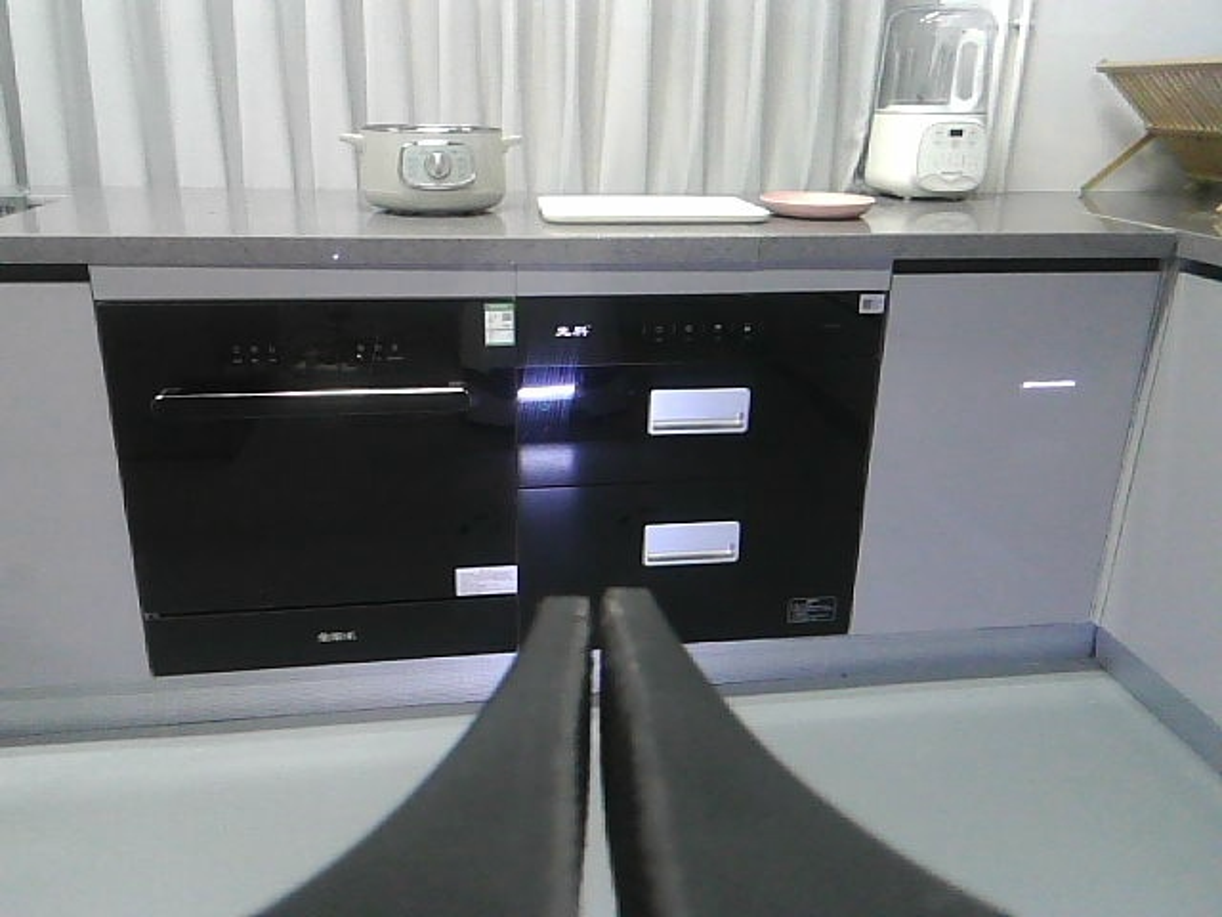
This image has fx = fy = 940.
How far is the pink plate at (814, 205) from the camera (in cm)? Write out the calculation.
True size ≈ 17.9 cm
Endpoints: (762, 205), (871, 205)
Size in the image = 871 - 762 = 109 px
Depth = focal length · true size / size in the image = 940 · 17.9 / 109 = 154.4 cm
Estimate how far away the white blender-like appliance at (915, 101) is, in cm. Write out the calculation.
True size ≈ 22.6 cm
Endpoints: (875, 99), (988, 106)
Size in the image = √((988 - 875)² + (106 - 99)²) = 113 px
Depth = focal length · true size / size in the image = 940 · 22.6 / 113 = 188.0 cm
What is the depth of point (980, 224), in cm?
156.2
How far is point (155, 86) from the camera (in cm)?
186.0
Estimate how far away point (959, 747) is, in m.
1.574
